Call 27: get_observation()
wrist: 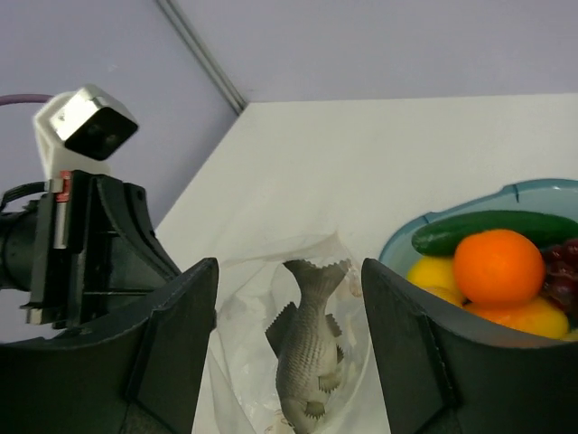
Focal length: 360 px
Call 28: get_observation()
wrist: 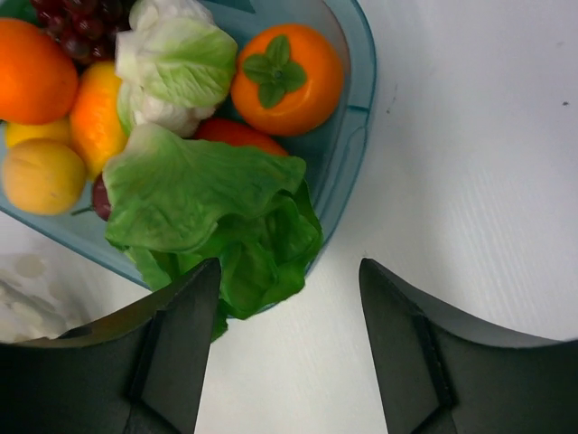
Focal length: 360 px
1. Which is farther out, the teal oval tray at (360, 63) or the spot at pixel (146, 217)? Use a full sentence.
Measured from the camera, the farther of the teal oval tray at (360, 63) and the spot at pixel (146, 217) is the teal oval tray at (360, 63).
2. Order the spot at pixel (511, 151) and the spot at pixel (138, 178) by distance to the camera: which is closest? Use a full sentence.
Of the two, the spot at pixel (511, 151) and the spot at pixel (138, 178), the one nearest the camera is the spot at pixel (138, 178).
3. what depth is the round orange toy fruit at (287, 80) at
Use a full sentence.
The round orange toy fruit at (287, 80) sits 25.1 centimeters from the camera.
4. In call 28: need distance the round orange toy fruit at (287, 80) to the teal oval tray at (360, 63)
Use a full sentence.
Between the round orange toy fruit at (287, 80) and the teal oval tray at (360, 63), the distance is 5.8 centimeters.
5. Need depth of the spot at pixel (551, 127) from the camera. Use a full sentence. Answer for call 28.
The distance from the camera to the spot at pixel (551, 127) comes out to 25.7 centimeters.
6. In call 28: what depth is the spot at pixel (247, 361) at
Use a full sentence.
The depth of the spot at pixel (247, 361) is 34.9 centimeters.
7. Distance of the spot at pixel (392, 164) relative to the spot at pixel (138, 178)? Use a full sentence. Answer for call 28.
Taking depth into account, the spot at pixel (138, 178) and the spot at pixel (392, 164) are 19.4 centimeters apart.
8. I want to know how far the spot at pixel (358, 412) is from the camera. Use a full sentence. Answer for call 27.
The distance from the camera to the spot at pixel (358, 412) comes out to 40.1 centimeters.
